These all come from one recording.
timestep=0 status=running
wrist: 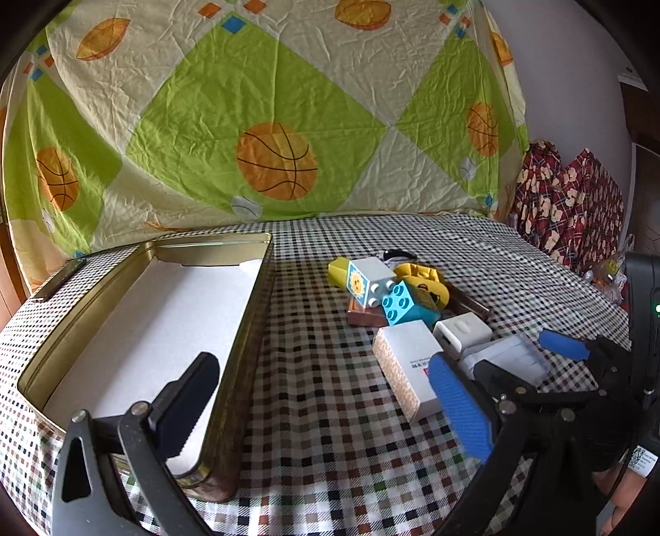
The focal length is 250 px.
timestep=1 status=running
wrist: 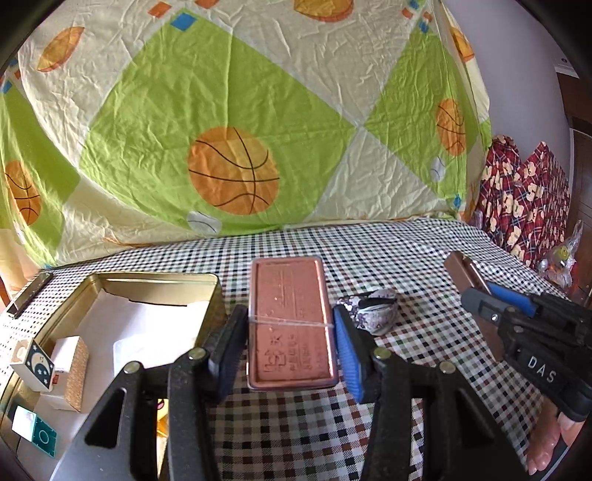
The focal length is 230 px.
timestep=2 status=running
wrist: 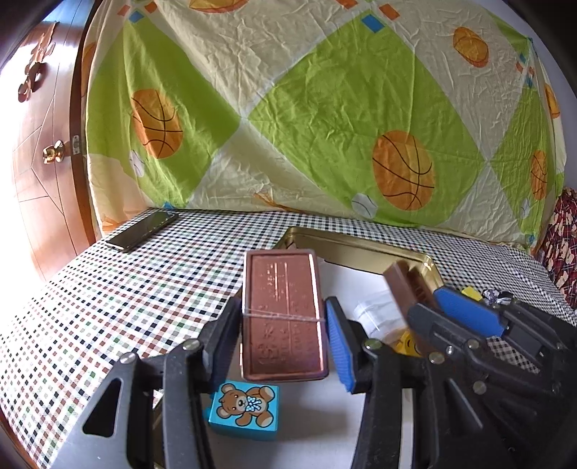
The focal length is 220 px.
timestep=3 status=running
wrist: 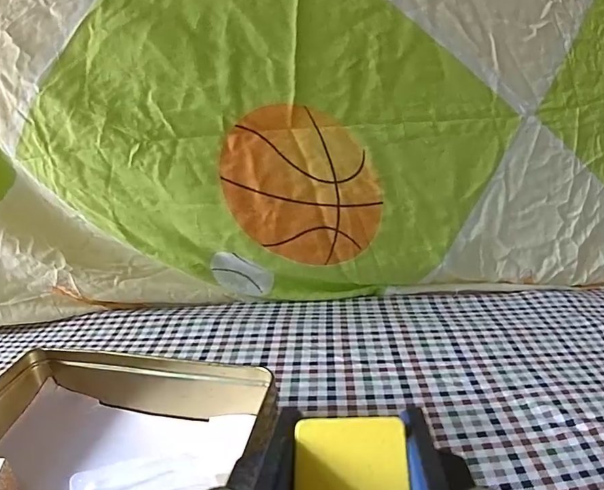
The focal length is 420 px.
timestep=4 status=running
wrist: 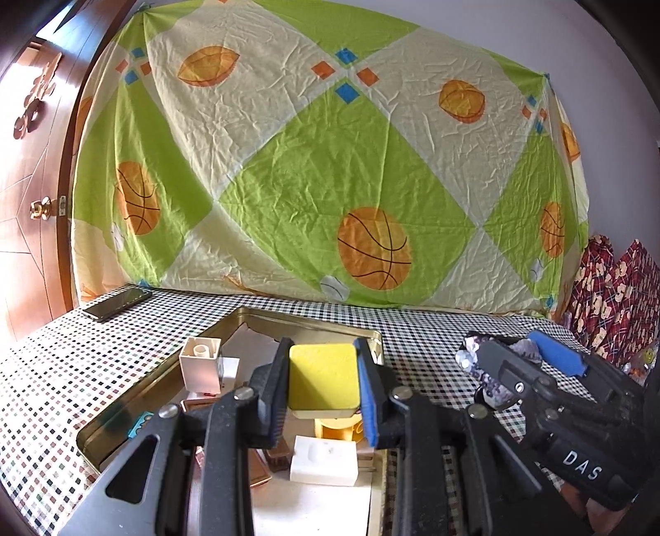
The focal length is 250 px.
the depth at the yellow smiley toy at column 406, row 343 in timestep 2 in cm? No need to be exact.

15 centimetres

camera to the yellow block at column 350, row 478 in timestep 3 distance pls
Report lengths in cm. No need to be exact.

9 centimetres

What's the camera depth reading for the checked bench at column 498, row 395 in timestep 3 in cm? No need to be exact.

26 centimetres

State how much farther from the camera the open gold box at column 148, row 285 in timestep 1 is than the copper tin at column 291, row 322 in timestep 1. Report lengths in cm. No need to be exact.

12 centimetres

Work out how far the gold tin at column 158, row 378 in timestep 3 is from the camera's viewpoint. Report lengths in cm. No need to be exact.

25 centimetres

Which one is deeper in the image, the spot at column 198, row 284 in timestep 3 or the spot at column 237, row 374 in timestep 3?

the spot at column 198, row 284 in timestep 3

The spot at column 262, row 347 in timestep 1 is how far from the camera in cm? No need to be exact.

10 centimetres

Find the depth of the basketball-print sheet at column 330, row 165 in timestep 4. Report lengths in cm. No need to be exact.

42 centimetres

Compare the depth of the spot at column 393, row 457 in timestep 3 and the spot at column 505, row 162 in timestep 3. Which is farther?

the spot at column 505, row 162 in timestep 3

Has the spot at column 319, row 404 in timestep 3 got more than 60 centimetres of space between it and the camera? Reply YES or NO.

NO

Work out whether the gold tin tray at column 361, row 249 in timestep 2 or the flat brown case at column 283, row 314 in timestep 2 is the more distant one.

the gold tin tray

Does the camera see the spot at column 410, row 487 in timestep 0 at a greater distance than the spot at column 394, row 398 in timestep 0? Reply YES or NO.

NO

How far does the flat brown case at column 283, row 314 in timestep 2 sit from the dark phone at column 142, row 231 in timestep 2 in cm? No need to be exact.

36 centimetres

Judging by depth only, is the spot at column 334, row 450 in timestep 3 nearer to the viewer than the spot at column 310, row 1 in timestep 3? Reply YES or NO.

YES

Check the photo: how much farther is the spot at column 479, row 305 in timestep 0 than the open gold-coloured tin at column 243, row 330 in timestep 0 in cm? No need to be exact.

8 centimetres

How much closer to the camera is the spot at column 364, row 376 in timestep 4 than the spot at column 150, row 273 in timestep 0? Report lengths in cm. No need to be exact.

20 centimetres

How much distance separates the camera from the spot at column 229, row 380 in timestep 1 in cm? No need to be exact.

8 centimetres

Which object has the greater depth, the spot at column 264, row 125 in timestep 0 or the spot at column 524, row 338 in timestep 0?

the spot at column 264, row 125 in timestep 0

